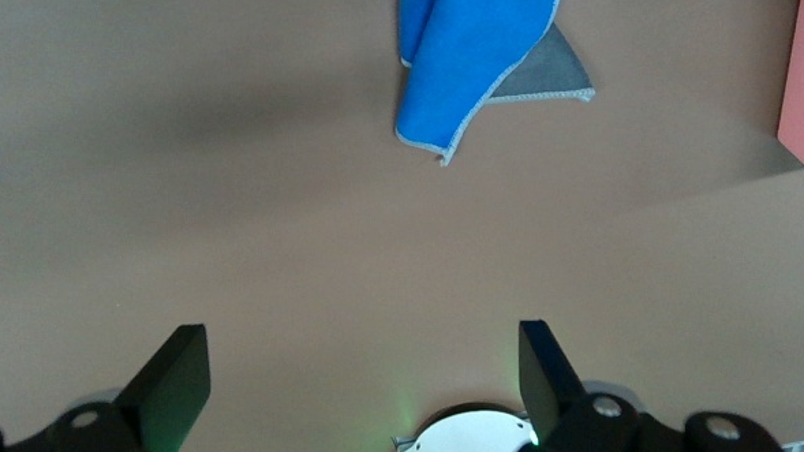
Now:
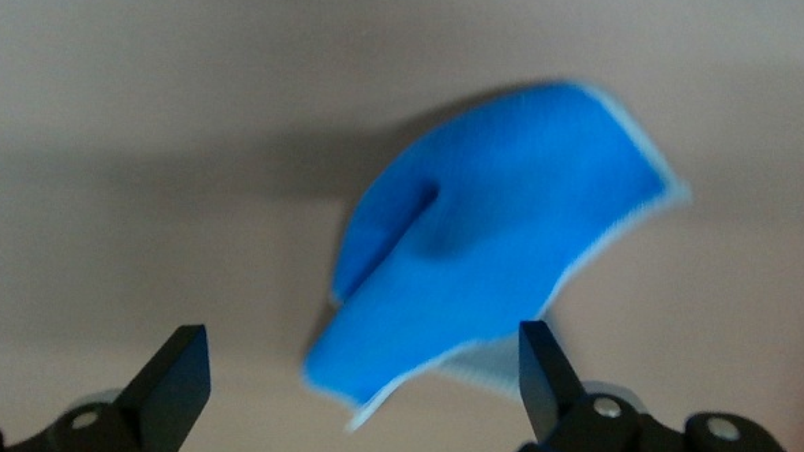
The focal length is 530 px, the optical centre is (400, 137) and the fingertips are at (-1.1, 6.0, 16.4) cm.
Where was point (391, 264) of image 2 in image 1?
[439, 4]
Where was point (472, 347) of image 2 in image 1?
[510, 72]
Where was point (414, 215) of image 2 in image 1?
out of view
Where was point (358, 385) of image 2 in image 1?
[440, 130]
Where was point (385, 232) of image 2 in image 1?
out of view
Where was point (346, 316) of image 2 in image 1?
[417, 68]
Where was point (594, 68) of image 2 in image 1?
out of view
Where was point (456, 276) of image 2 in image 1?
out of view
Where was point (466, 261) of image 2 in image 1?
out of view
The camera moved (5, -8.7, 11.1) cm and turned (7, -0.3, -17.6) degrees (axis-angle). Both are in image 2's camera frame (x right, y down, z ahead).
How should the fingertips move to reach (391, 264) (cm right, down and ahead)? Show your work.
Match in image 1: (439, 4)
Lens distortion: small
Without the rotation = (439, 4) rotated by (-7, 0.3, 17.6) degrees = (469, 88)
Shift in y = 88 - 264 = -176 px
Pixels from centre = 88 - 137 = -49 px
Depth = (focal length * move down - pixels from centre * move ahead) / shift = (530 * (-8.7) - (-49) * 11.1) / (-176) = (-4611 - (-543.9)) / (-176) = -4067.1 / (-176) = 23.1 cm
Right of the camera = (x - centre x) * depth / focal length = (391 - 400) * 23.1 / 530 = -0.4 cm
Down from the camera = (y - centre y) * depth / focal length = (264 - 137) * 23.1 / 530 = 5.5 cm
From the fingertips = (right, down, depth) - fingertips = (-0.4, 5.5, 23.1) - (-1.1, 6.0, 16.4) = (0.7, -0.5, 6.7) cm
Between the fingers? no
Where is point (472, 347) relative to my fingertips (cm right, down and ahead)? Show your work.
Match in image 1: (510, 72)
Lens distortion: small
Without the rotation = (510, 72) rotated by (-7, 0.3, 17.6) degrees = (517, 173)
Shift in y = 173 - 347 = -174 px
Pixels from centre = 173 - 137 = 36 px
Depth = (focal length * move down - pixels from centre * move ahead) / shift = (530 * (-8.7) - 36 * 11.1) / (-174) = (-4611 - 399.6) / (-174) = -5010.6 / (-174) = 28.8 cm
Right of the camera = (x - centre x) * depth / focal length = (472 - 400) * 28.8 / 530 = 3.9 cm
Down from the camera = (y - centre y) * depth / focal length = (347 - 137) * 28.8 / 530 = 11.4 cm
From the fingertips = (right, down, depth) - fingertips = (3.9, 11.4, 28.8) - (-1.1, 6.0, 16.4) = (5.0, 5.4, 12.4) cm
Between the fingers? no
